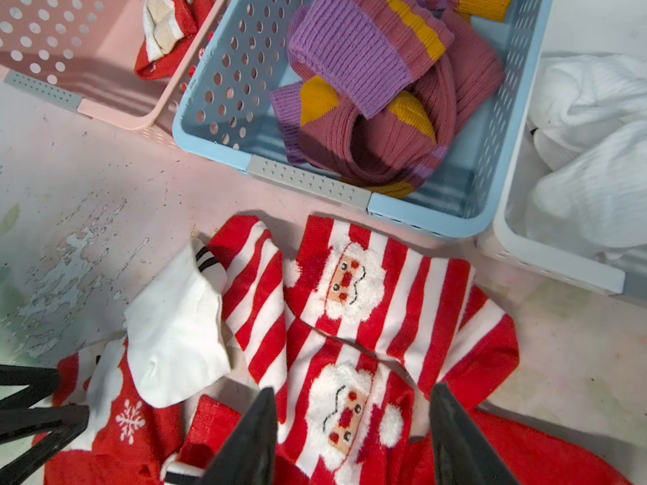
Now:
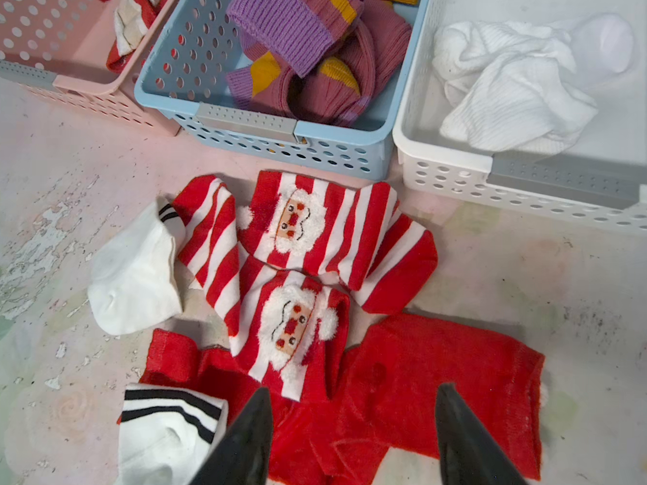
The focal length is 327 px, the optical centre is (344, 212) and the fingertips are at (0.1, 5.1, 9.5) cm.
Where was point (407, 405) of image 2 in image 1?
out of view
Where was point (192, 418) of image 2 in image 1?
out of view
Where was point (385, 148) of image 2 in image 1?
[474, 229]
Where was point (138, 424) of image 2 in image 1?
out of view
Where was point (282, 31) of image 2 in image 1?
[354, 69]
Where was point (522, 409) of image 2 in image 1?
out of view
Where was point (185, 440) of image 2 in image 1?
out of view
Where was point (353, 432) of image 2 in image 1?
out of view
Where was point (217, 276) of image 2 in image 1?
[262, 346]
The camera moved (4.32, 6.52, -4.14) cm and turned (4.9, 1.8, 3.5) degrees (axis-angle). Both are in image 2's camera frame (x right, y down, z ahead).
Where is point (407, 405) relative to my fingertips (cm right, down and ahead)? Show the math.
In image 1: out of view, so can't triangulate
Estimated depth ≈ 22.8 cm
Right of the camera ≈ 4.4 cm
Down from the camera ≈ 12.5 cm
From the fingertips = (right, down, depth) - fingertips = (4.4, 12.5, 22.8) - (0.1, 5.1, 9.5) = (4.3, 7.4, 13.3) cm
Between the fingers? no
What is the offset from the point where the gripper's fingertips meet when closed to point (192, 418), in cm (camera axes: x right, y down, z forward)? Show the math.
In image 1: out of view, so can't triangulate
Estimated depth ≈ 23.5 cm
Right of the camera ≈ -11.0 cm
Down from the camera ≈ 13.8 cm
From the fingertips = (right, down, depth) - fingertips = (-11.0, 13.8, 23.5) - (0.1, 5.1, 9.5) = (-11.1, 8.7, 14.0) cm
Between the fingers? no
